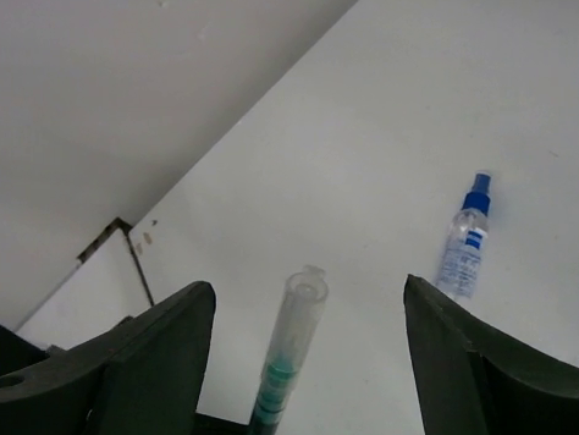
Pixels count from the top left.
Prompt: Distance of the surface at column 73, row 97 from the lens? Answer in a sentence.
Response: The depth at the surface at column 73, row 97 is 24.8 inches.

Prompt: How far does the camera sit from the surface at column 363, row 242? Answer in a sentence.
Response: In this image, the depth of the surface at column 363, row 242 is roughly 18.7 inches.

Prompt: Need depth of the surface at column 160, row 66 from the camera. Answer in a sentence.
Response: Relative to the camera, the surface at column 160, row 66 sits at a depth of 25.8 inches.

